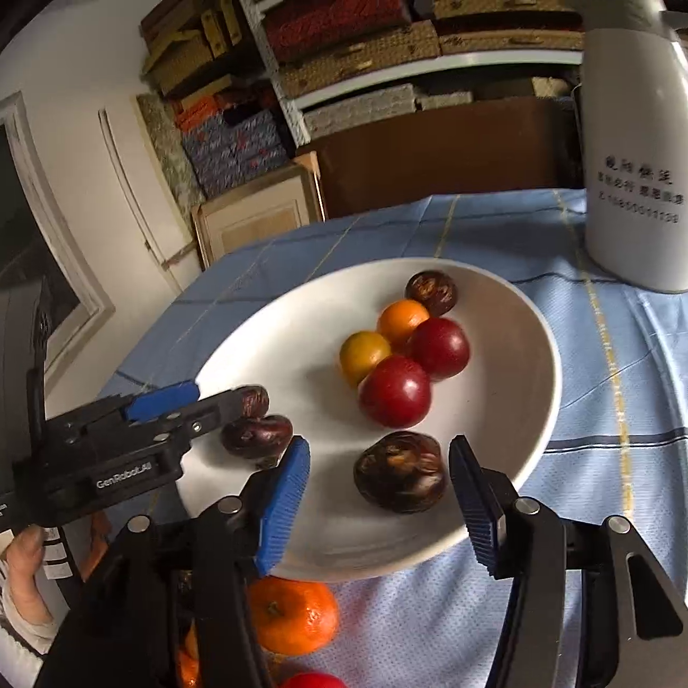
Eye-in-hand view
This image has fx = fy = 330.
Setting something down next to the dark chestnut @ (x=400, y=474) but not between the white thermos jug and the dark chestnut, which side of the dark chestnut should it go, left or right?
left

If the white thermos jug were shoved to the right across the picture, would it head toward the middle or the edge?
the edge

